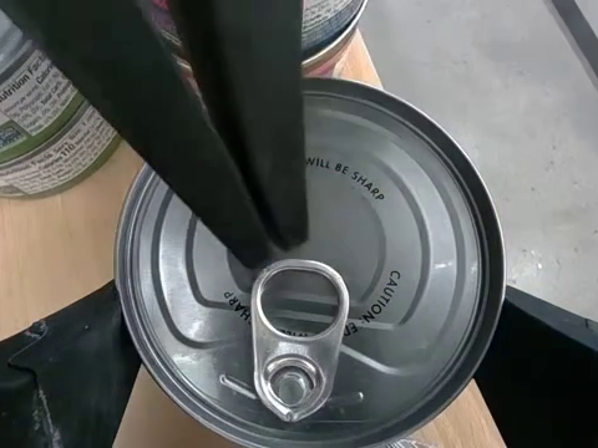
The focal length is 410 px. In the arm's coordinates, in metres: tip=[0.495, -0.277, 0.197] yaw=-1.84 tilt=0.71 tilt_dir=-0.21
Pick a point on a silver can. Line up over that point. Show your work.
Silver can: pixel (396, 249)
Spot straight below the gripper: (310, 293)
Offset right in the image ≈ 0.017 m
Offset up in the image ≈ 0.005 m
Image right, in the arm's axes = (cos(yaw), sin(yaw)) = (cos(-1.84), sin(-1.84)) = (-0.266, -0.964)
Image up, in the arm's axes = (-sin(yaw), cos(yaw)) = (0.964, -0.266)
Move = offset right × image right + offset up × image up = 0.017 × (-0.266, -0.964) + 0.005 × (0.964, -0.266) = (0.000, -0.018) m
Goal = tip + move = (0.495, -0.277) + (0.000, -0.018) = (0.495, -0.295) m
Length of the move = √(0.000² + (-0.018)²) = 0.018 m
Already lined up (within 0.02 m)? 0.018 < 0.02, so yes
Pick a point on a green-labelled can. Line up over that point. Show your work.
Green-labelled can: pixel (10, 112)
Spot straight below the gripper: (310, 293)
Offset right in the image ≈ -0.088 m
Offset up in the image ≈ 0.052 m
Image right, in the arm's axes = (cos(yaw), sin(yaw)) = (cos(-1.84), sin(-1.84)) = (-0.266, -0.964)
Image up, in the arm's axes = (-sin(yaw), cos(yaw)) = (0.964, -0.266)
Move = offset right × image right + offset up × image up = -0.088 × (-0.266, -0.964) + 0.052 × (0.964, -0.266) = (0.074, 0.071) m
Goal = tip + move = (0.495, -0.277) + (0.074, 0.071) = (0.569, -0.206) m
Length of the move = √(0.074² + 0.071²) = 0.103 m
Already lined up (within 0.02 m)? 0.103 ≥ 0.02, so no
